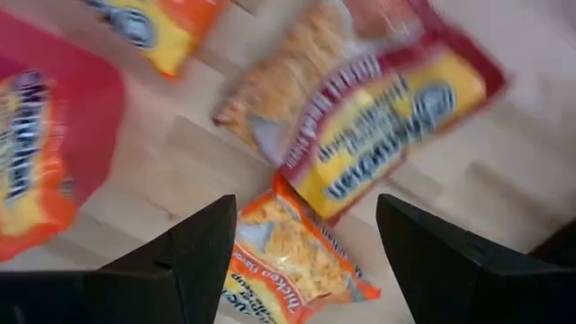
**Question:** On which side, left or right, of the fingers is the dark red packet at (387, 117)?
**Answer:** Compared with the jaws, the dark red packet at (387, 117) is off to the right.

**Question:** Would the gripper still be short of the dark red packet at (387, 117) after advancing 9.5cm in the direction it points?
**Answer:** No

